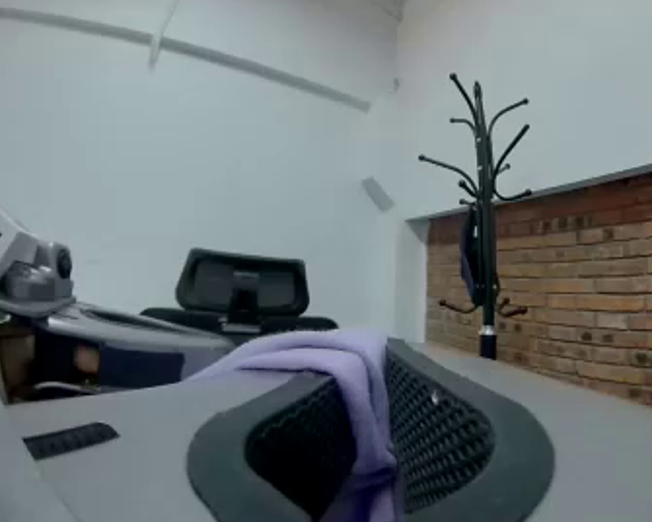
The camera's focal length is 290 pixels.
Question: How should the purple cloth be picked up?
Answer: Pinch a fold and lift gently.

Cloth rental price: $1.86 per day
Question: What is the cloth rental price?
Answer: $1.86 per day

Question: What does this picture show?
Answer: A purple cloth is draped over a dark mesh-sided object on a pale surface, with a black office chair, a coat rack and a partly brick wall behind.

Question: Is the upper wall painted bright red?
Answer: No, the upper wall is white.

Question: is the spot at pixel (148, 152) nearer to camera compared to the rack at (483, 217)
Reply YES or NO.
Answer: NO.

